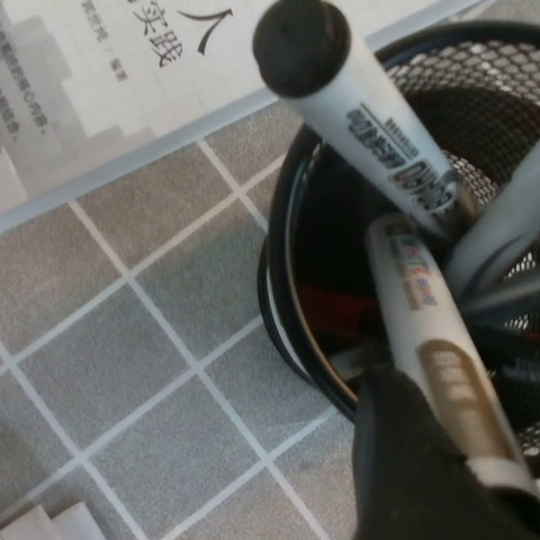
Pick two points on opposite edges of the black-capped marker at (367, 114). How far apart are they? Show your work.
True size ~ 1.5 cm
Edge pixels: (334, 149), (395, 87)
Apparent size = sqrt((395 - 334)**2 + (149 - 87)**2) = 87 px
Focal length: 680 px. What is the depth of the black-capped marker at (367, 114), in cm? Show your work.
Distance from the camera = focal length * true size / apparent size = 680 * 1.5 / 87 = 11.7 cm
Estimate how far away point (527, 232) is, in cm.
14.9
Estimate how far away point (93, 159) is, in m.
0.215
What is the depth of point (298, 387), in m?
0.230
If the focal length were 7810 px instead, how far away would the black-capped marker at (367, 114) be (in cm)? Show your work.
Distance from the camera = focal length * true size / apparent size = 7810 * 1.5 / 87 = 134.7 cm
